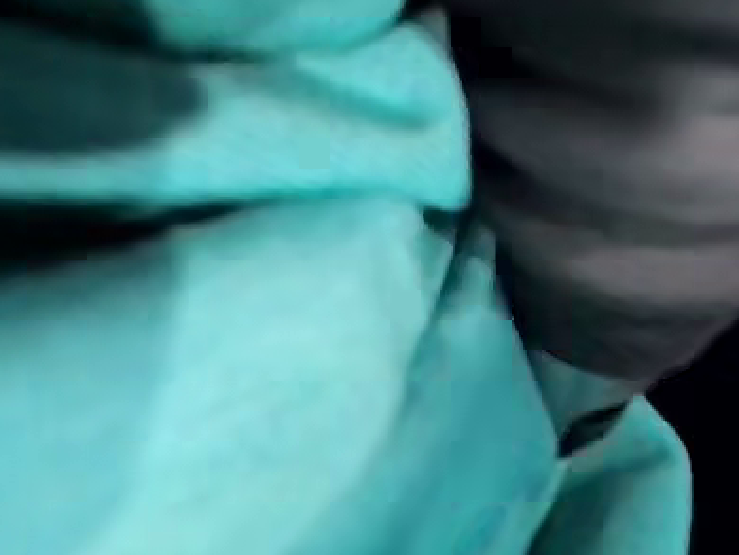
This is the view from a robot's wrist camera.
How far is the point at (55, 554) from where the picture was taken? 59 millimeters
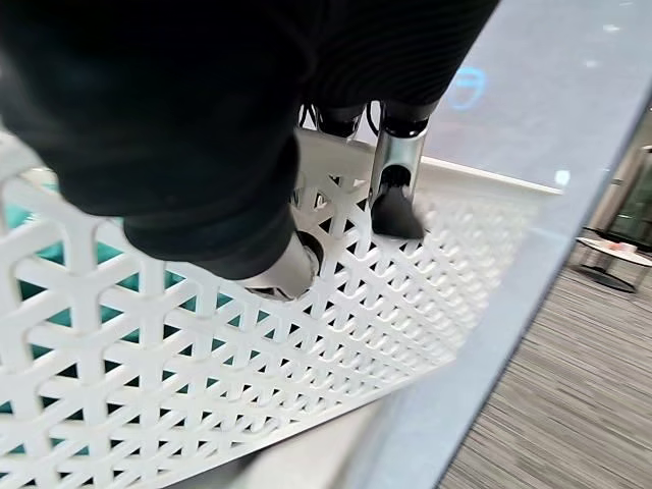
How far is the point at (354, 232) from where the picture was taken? 142 millimeters
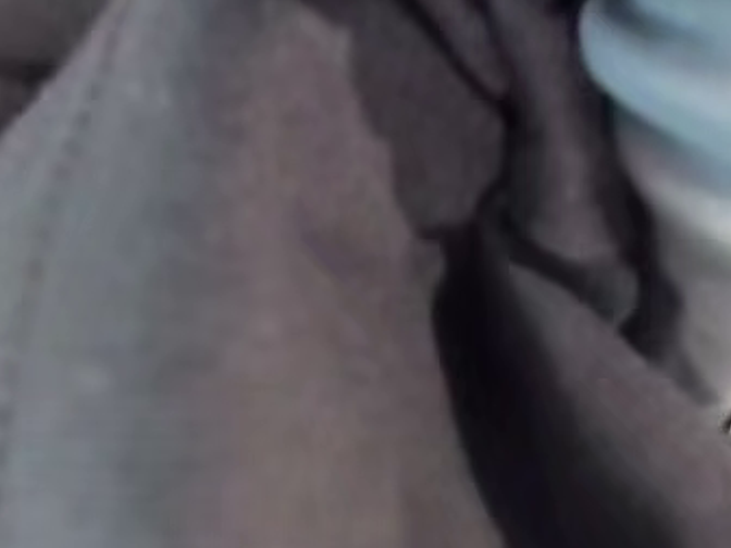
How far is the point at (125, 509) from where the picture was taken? 44 millimeters
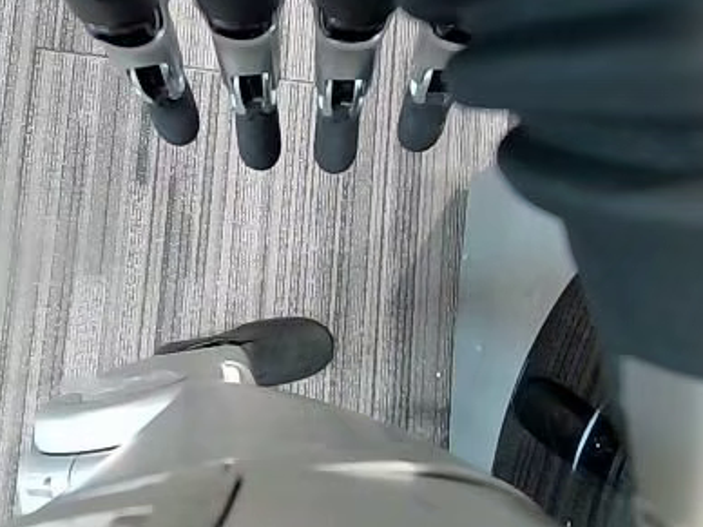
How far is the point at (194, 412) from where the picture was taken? 214 millimeters
